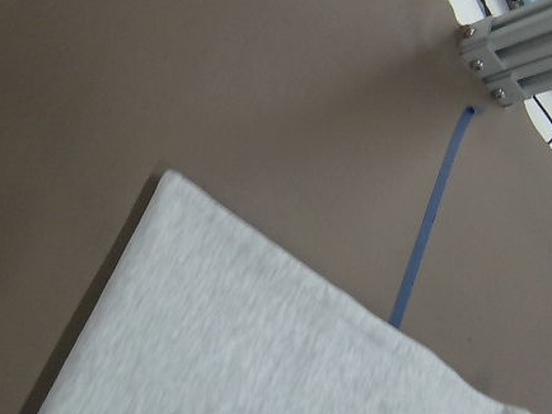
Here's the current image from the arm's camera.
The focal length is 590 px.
Can you tell me which is farther away, the spot at (132, 339) or the spot at (265, 372)?
the spot at (265, 372)
Can you tell me which is farther away, the spot at (469, 356) or the spot at (341, 200)?
the spot at (469, 356)
Can you tell me which is farther away, the spot at (17, 21) or the spot at (262, 108)?
the spot at (262, 108)
Please give distance of the spot at (262, 108) from the spot at (515, 131).
roughly 26.8 cm
Camera distance of the spot at (515, 131)?
roughly 49.8 cm
Q: distance between the spot at (341, 200) and the spot at (17, 21)?
roughly 20.0 cm
